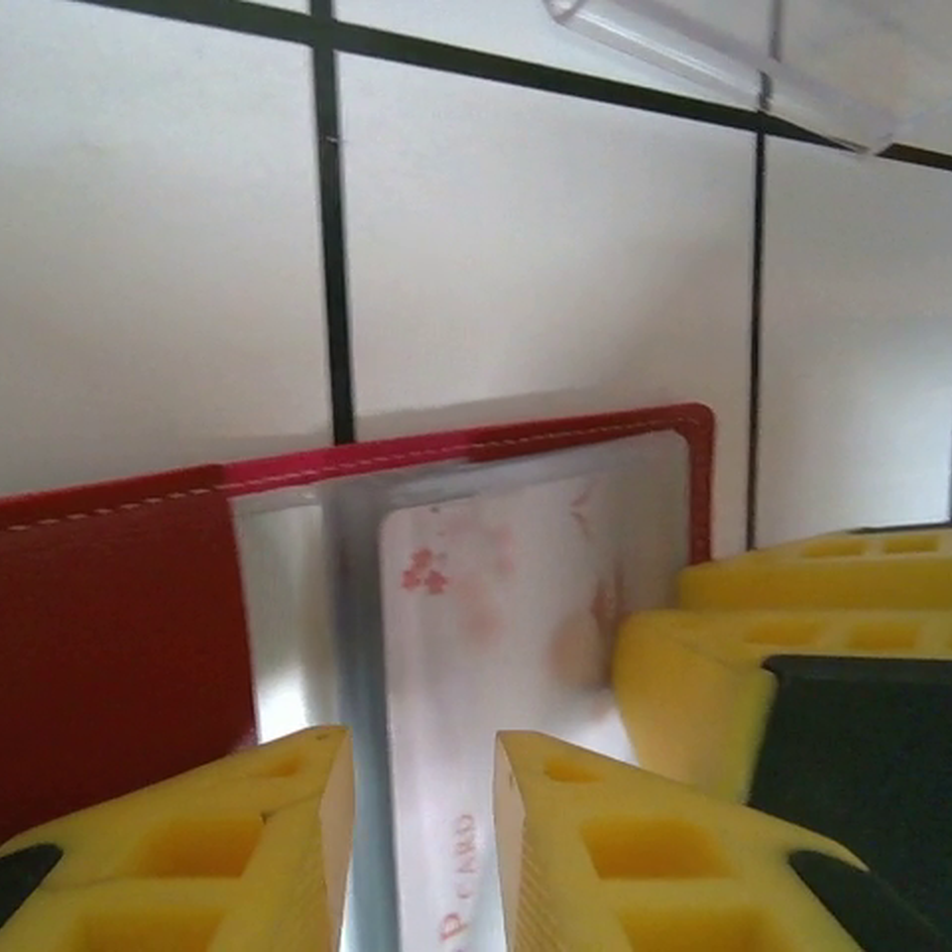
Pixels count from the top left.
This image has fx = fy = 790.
How far must the end effector travel sideways and vertically to aim directly at the red card holder at (8, 663)?
left 4.5 cm / up 1.7 cm
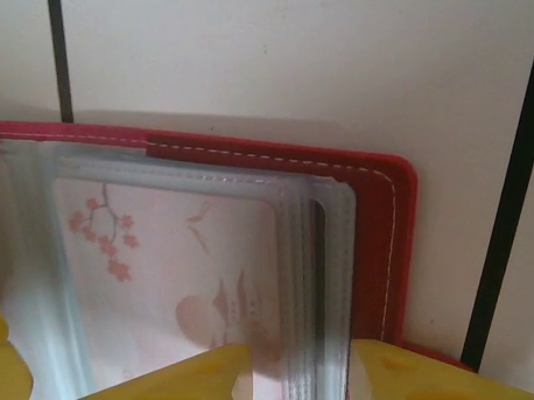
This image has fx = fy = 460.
How far must the end effector travel sideways and vertically to aim directly at the blossom-printed card at (175, 267)?
left 2.7 cm / up 1.5 cm
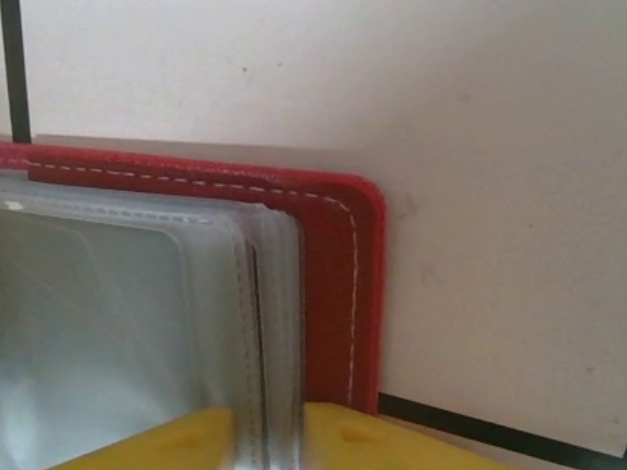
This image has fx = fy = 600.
How far must the end effector travel sideways and vertically to aim directly at the red cover at (339, 209)?
right 0.9 cm / up 3.7 cm
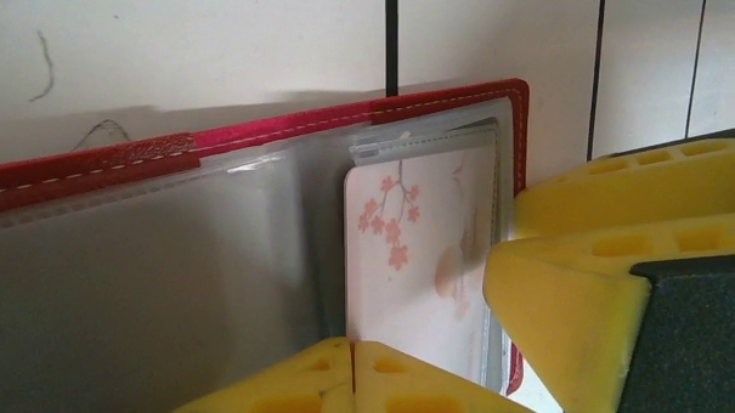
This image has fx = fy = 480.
How far must the end effector travel sideways and vertically to aim directly at the card at (420, 213)?
right 1.7 cm / up 1.7 cm
